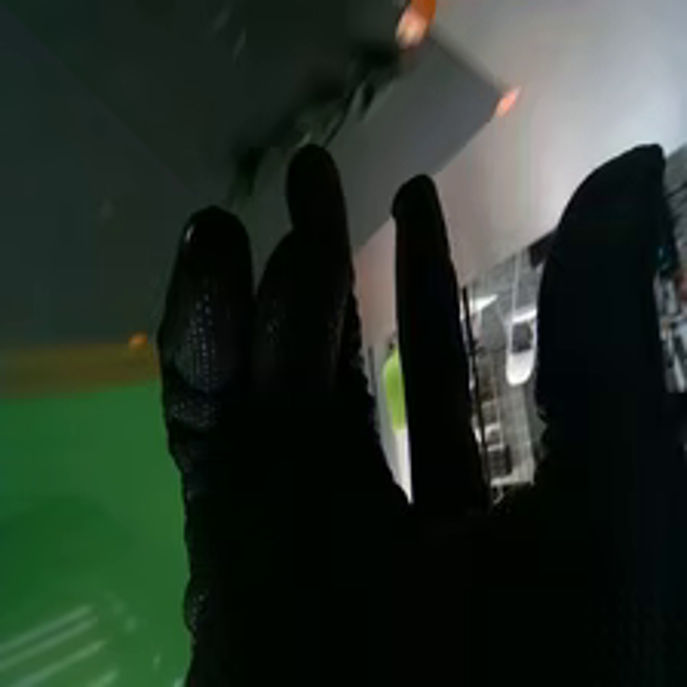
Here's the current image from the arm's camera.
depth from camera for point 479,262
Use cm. It's about 35.0 cm away.
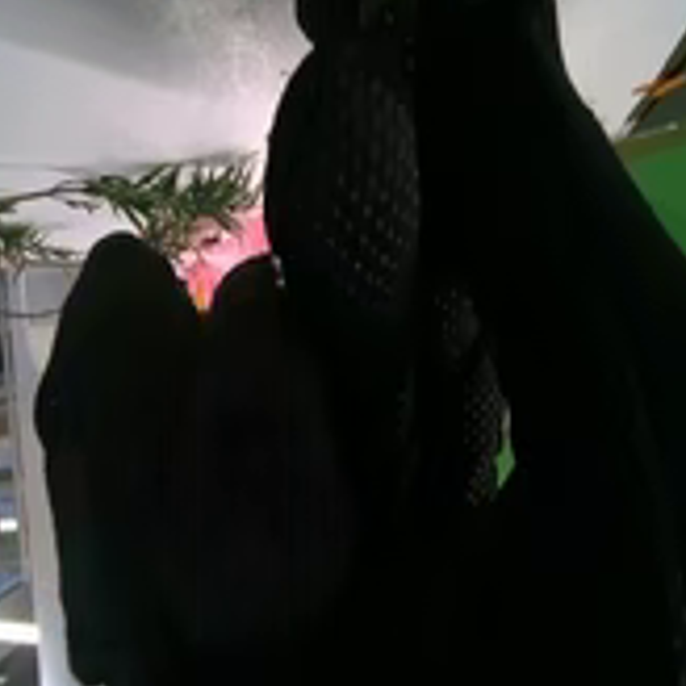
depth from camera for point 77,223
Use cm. It's about 19.9 cm away.
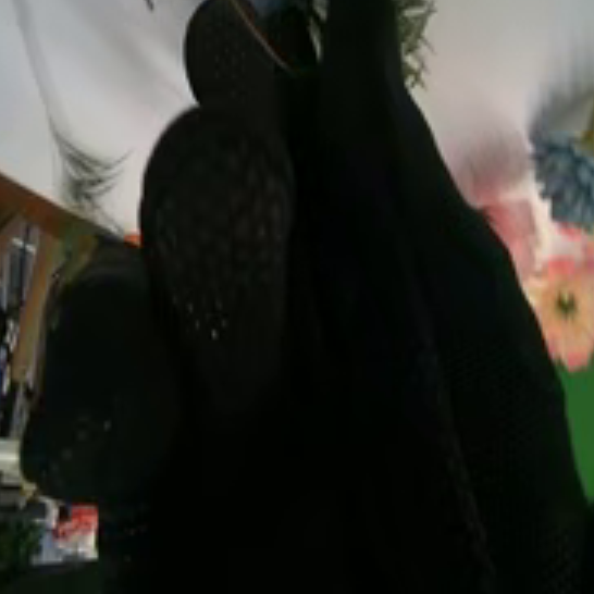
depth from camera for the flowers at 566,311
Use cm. It's about 23.1 cm away.
